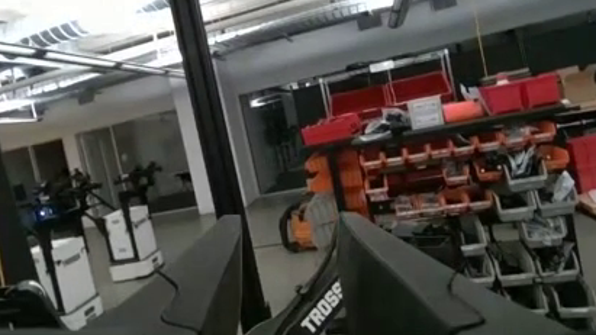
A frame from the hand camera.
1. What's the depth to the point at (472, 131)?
Roughly 219.1 cm.
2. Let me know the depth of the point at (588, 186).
Looks like 228.0 cm.
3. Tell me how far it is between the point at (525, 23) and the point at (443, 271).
Roughly 547.4 cm in a straight line.
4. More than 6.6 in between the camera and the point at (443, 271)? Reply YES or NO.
NO.
